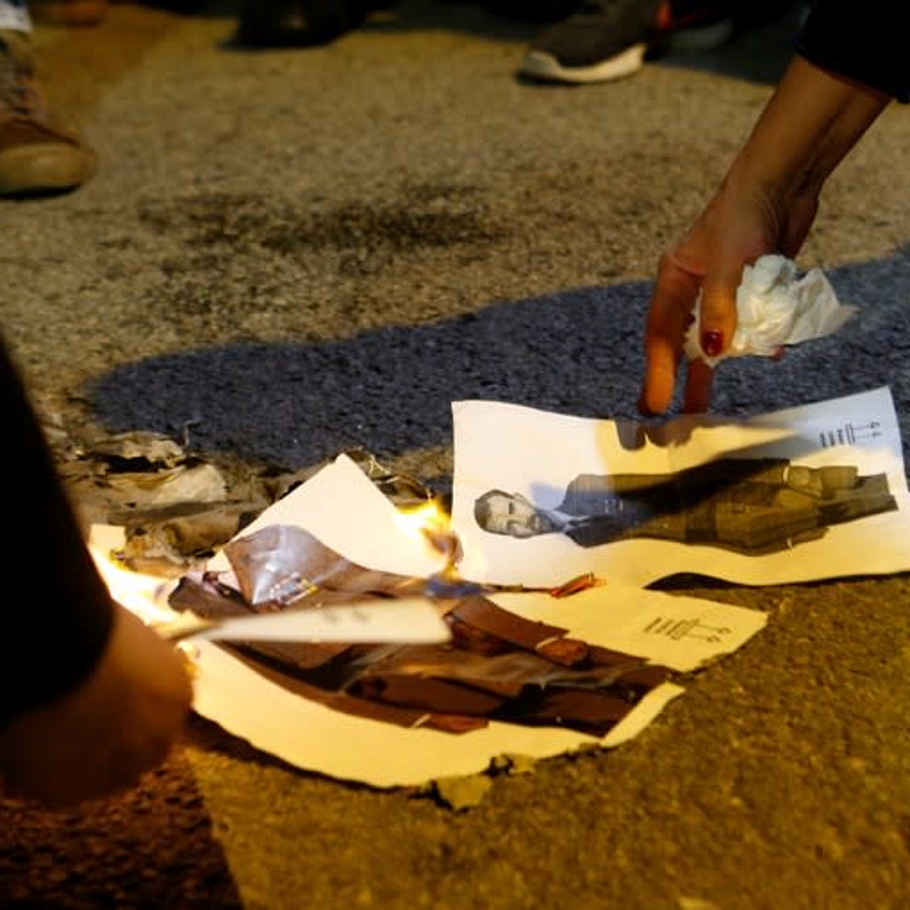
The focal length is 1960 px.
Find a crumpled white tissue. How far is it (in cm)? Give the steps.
Pixel: (775, 311)
Opposite edges: (684, 343), (832, 289)
Size in the image = √((832 - 684)² + (343 - 289)²) = 158 px
Actual size ≈ 7.6 cm
Depth = focal length × actual size / size in the image = 1960 × 7.6 / 158 = 94.3 cm
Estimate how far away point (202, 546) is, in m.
0.96
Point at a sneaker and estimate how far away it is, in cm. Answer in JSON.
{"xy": [4, 120], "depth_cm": 150.1}
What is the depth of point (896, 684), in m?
0.87
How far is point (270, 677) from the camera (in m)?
0.86
